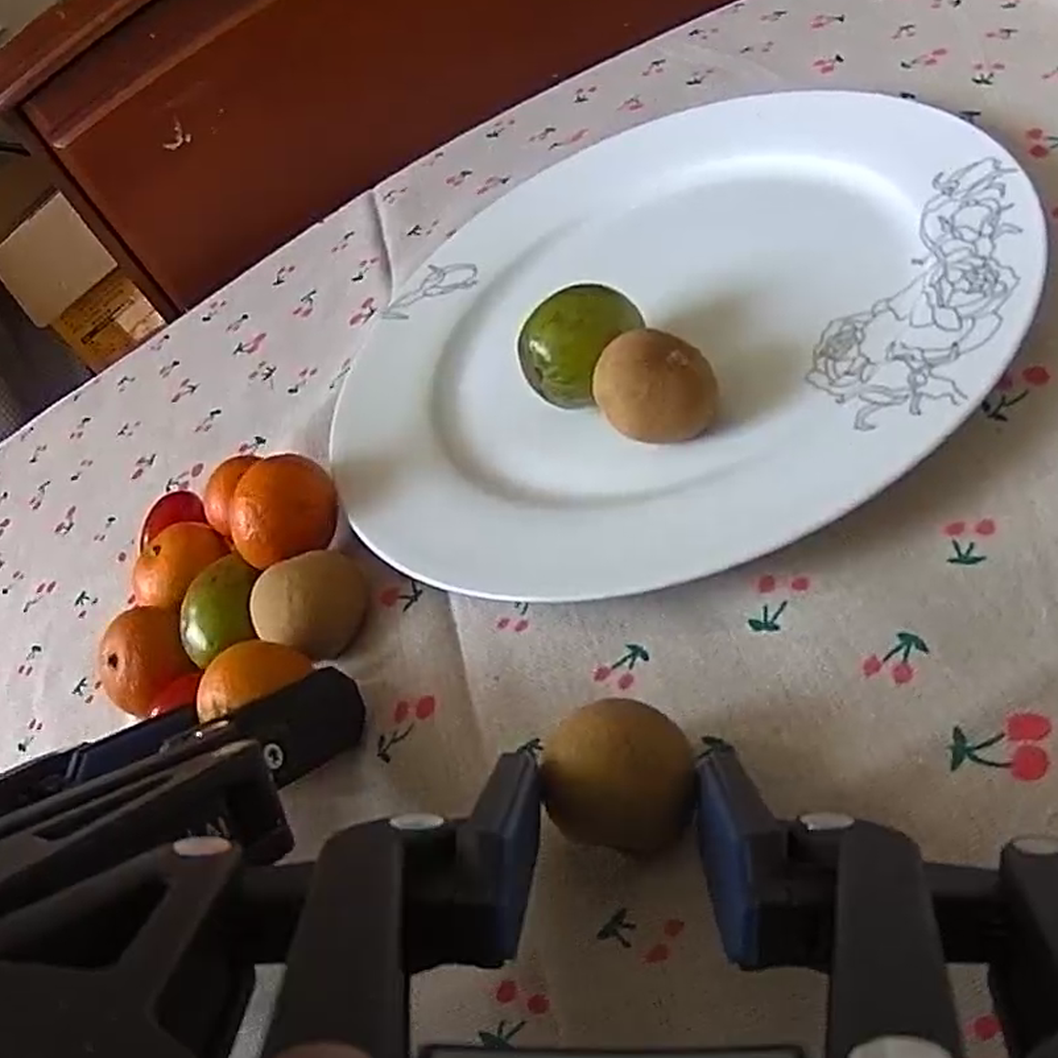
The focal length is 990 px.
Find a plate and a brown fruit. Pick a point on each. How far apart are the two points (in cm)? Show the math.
Plate: at (492, 507), depth: about 23.3 cm
Brown fruit: at (620, 773), depth: about 13.8 cm
Offset across the image: about 5.1 cm
Depth offset = 23.3 - 13.8 = 9.5 cm
Straight-line distance = sqrt(offset across the image^2 + depth offset^2) = sqrt(5.1^2 + 9.5^2) = 10.8 cm
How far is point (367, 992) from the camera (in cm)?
6.6
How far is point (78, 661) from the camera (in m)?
0.294
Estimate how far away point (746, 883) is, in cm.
9.8
